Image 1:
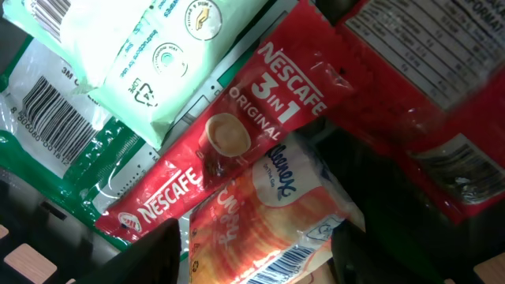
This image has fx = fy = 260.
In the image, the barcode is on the left.
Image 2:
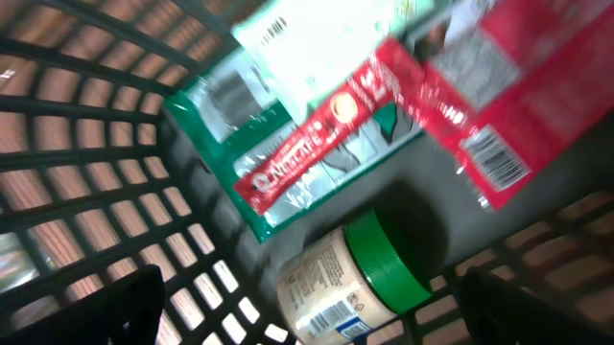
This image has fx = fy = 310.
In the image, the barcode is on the right.
